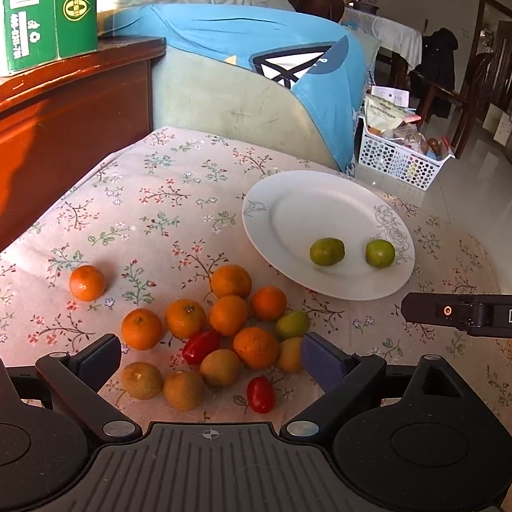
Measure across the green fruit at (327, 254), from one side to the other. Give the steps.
Real size: about 2.6 cm
Edge pixels: (325, 238), (329, 265)
Size in the image = sqrt((329 - 325)^2 + (265 - 238)^2) = 27 px
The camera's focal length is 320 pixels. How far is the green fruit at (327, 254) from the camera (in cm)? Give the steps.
Depth = focal length * real size / size in the image = 320 * 2.6 / 27 = 30.8 cm
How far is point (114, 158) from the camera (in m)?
0.418
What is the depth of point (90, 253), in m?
0.298
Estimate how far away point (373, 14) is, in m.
1.512
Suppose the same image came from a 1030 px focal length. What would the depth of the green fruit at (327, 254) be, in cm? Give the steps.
Depth = focal length * real size / size in the image = 1030 * 2.6 / 27 = 99.2 cm
